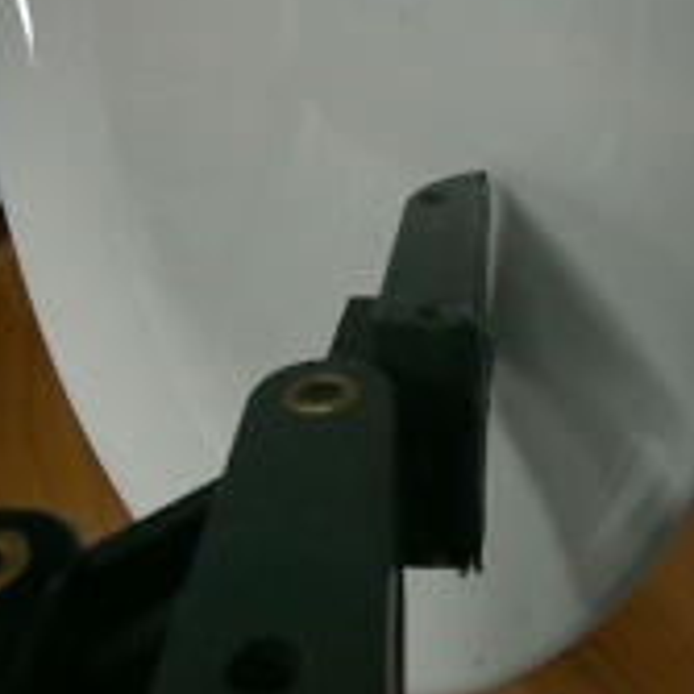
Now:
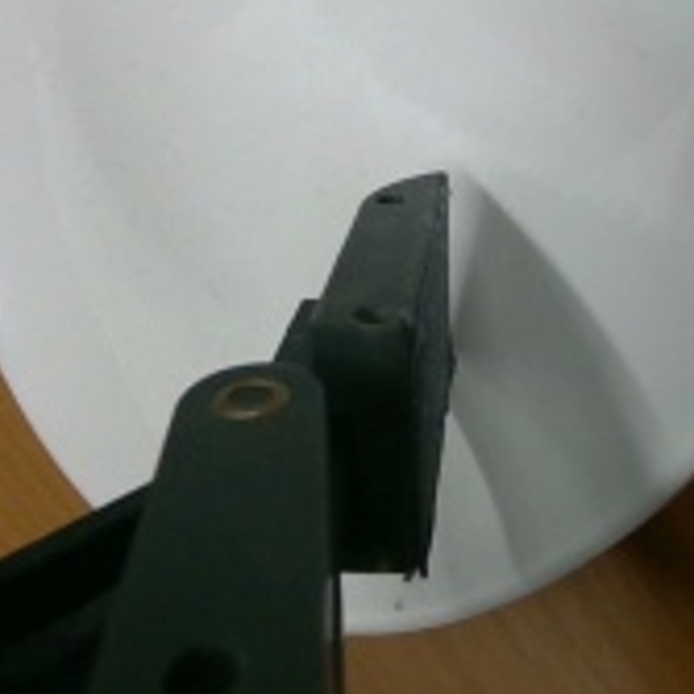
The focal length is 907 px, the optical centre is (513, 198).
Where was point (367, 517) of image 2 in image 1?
on the gripper
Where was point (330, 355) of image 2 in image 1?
on the gripper
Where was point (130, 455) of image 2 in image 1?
out of view
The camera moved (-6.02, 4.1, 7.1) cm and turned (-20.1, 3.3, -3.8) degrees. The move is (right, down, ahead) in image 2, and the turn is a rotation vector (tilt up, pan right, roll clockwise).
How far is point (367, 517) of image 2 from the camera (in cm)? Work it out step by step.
In image 1: it moves with the camera, so can't triangulate
Depth by eye ≈ 7.5 cm
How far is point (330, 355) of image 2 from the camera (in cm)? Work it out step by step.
In image 1: it moves with the camera, so can't triangulate
Depth by eye ≈ 7.1 cm
